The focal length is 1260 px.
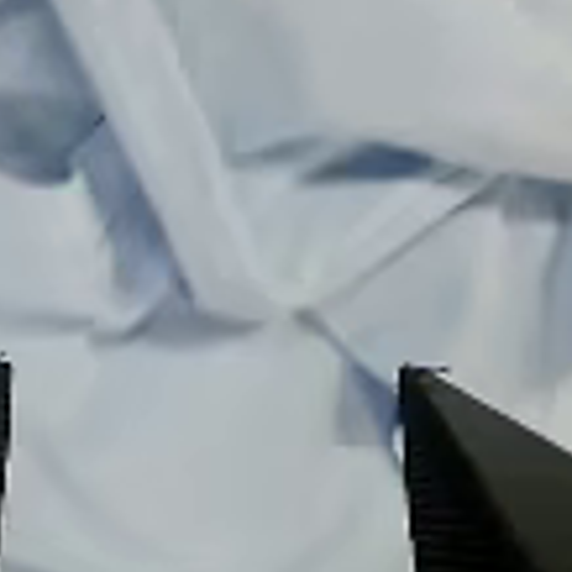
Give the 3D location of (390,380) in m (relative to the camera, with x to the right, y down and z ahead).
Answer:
(0.038, 0.035, 0.467)

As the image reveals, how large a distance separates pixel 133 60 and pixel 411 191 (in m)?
0.130

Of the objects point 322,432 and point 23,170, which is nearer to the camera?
point 23,170

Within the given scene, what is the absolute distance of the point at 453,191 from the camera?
469 millimetres

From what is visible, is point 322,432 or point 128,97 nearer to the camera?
point 128,97

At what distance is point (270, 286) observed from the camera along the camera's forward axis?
1.372 ft

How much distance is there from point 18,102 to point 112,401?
98 mm

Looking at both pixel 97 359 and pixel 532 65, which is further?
pixel 532 65

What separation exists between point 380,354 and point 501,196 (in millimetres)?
81

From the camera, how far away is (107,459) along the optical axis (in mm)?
389

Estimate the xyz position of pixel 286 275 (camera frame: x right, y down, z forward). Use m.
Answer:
(0.000, -0.004, 0.422)

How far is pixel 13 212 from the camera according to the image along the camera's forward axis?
350mm

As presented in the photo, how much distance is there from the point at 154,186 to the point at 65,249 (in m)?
0.035

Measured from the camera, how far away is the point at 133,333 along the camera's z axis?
15.18 inches

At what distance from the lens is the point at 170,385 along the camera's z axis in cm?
39.9

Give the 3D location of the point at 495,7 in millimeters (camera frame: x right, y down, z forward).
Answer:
(78, -103, 466)

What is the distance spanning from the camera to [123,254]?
377 mm

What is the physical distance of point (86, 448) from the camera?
0.383 m

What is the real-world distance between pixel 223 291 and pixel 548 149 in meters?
0.167

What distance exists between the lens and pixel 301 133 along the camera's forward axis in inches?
16.33

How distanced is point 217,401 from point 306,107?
10.1 centimetres
